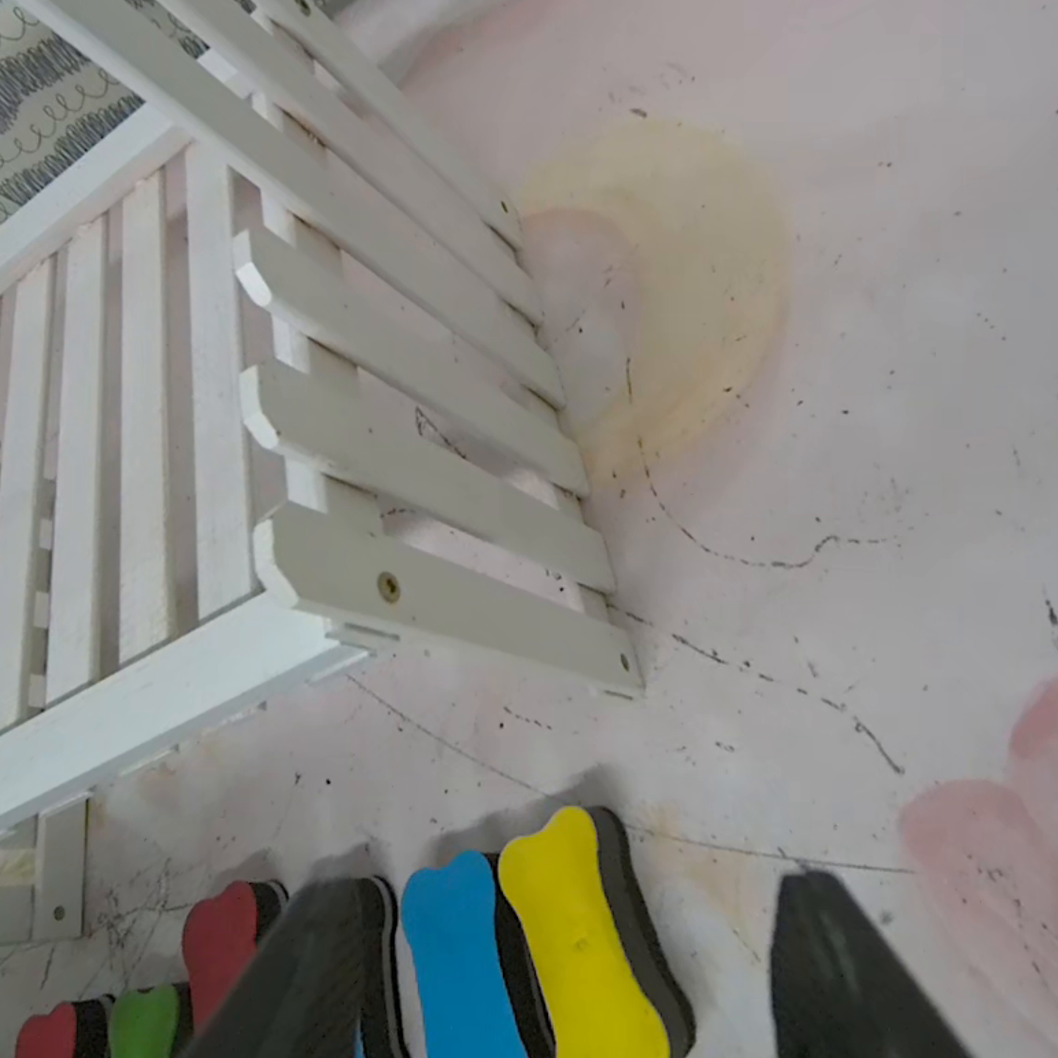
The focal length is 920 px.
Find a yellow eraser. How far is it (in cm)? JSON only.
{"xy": [618, 1020], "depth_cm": 26.2}
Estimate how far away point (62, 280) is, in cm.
34.3
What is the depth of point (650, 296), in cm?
36.5
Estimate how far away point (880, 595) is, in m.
0.28
